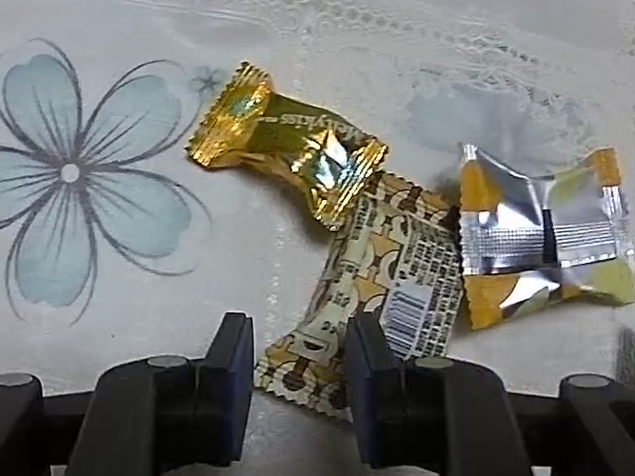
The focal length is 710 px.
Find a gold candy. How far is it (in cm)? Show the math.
Position in the image: (287, 139)
Endpoints: (211, 105), (359, 193)
Size in the image = √((359 − 211)² + (193 − 105)²) = 172 px
Actual size ≈ 5.1 cm
Depth = focal length × actual size ÷ size in the image = 710 × 5.1 ÷ 172 = 21.1 cm
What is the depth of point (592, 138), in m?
0.239
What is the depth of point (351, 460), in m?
0.189
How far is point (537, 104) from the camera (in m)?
0.237
